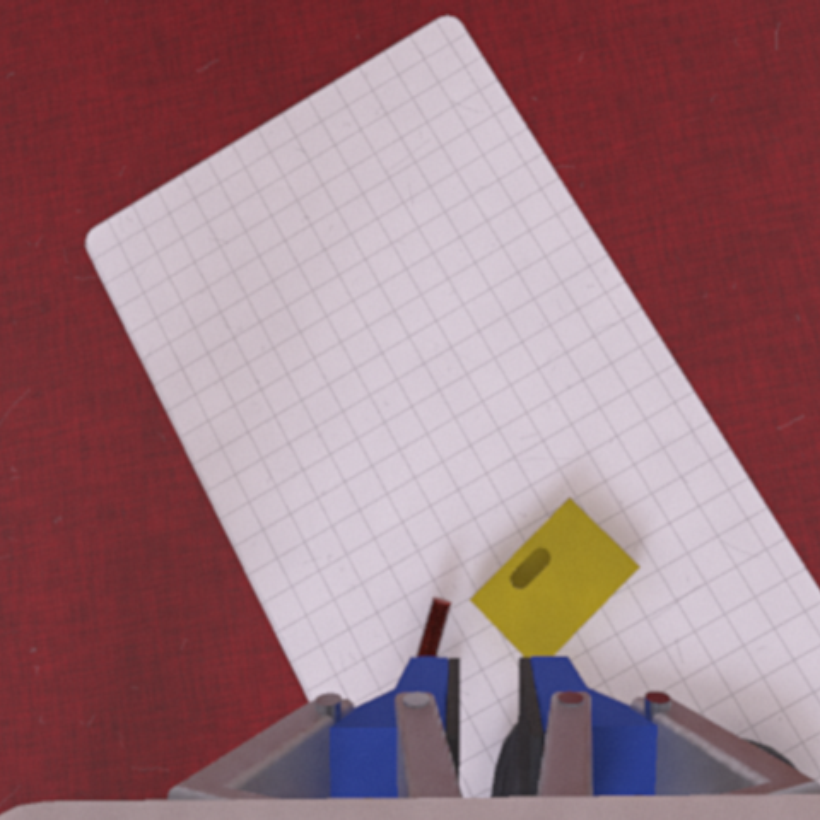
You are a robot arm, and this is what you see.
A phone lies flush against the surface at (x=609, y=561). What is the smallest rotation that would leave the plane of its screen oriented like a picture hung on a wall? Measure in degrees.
90
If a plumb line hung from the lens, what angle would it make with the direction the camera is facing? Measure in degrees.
14
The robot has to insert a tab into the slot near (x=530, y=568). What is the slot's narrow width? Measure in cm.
1
